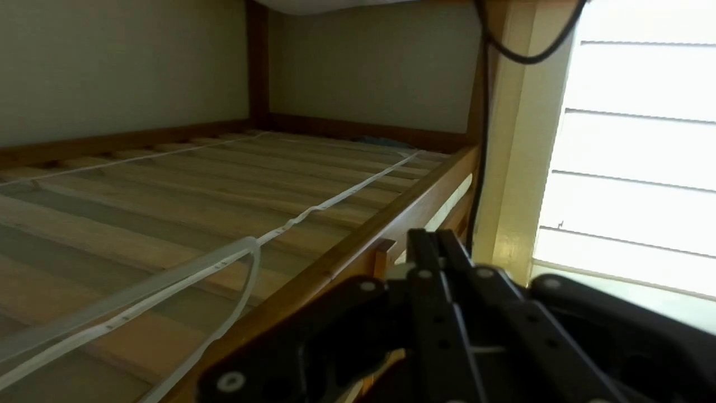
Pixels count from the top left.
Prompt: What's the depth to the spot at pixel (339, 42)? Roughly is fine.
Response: Close to 150 centimeters.

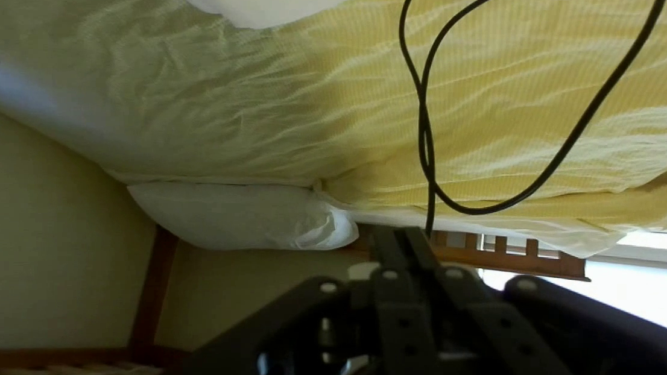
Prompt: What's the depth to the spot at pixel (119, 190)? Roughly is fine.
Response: Close to 141 centimeters.

